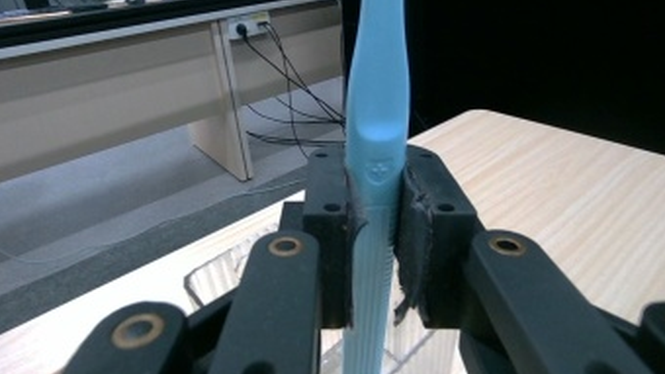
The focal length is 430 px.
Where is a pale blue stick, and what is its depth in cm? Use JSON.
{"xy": [378, 79], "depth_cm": 8.3}
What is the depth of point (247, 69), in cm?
163.0
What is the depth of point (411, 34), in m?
1.347
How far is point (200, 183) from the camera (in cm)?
183.3
